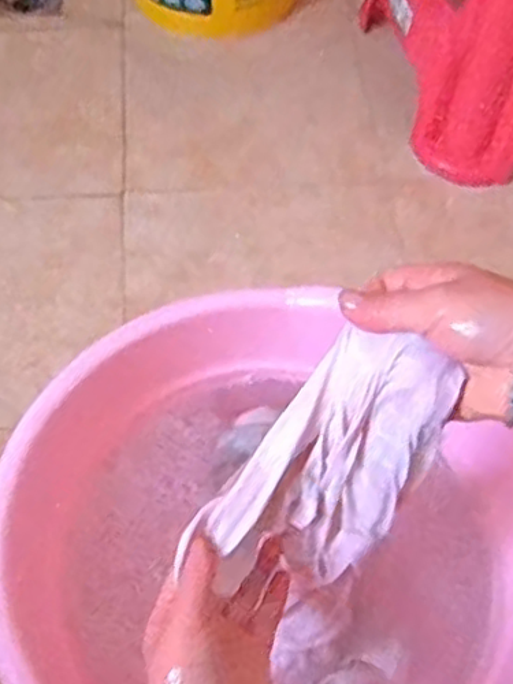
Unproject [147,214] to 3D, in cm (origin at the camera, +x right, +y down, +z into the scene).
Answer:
(-12.5, -14.3, 92.8)

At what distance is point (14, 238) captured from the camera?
2.884 ft

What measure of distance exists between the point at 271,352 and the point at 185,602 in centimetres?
28.4

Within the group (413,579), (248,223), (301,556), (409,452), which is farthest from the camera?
(248,223)

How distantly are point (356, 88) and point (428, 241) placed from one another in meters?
0.273

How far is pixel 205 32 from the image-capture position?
111.0 cm

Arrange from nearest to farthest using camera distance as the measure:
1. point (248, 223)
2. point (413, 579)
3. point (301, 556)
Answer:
1. point (301, 556)
2. point (413, 579)
3. point (248, 223)

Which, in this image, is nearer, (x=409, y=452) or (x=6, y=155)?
(x=409, y=452)

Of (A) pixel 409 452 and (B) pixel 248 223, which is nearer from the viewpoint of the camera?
(A) pixel 409 452

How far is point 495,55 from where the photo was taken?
959mm

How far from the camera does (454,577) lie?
58.1 centimetres

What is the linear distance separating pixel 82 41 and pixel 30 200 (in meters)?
0.291

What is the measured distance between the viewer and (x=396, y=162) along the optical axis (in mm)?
1001

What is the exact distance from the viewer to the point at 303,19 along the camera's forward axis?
1140mm

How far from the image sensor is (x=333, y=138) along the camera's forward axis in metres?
1.025

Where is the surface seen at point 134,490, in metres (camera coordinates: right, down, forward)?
(-0.095, 0.117, 0.614)

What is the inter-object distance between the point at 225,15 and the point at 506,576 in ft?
2.657

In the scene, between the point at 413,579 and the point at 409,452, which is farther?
the point at 413,579

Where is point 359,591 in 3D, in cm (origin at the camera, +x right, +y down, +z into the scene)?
(7.7, 18.8, 58.1)

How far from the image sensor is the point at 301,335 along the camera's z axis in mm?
649

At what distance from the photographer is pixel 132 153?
99.8cm

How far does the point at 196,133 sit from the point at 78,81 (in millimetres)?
187

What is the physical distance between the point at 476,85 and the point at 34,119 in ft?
1.777
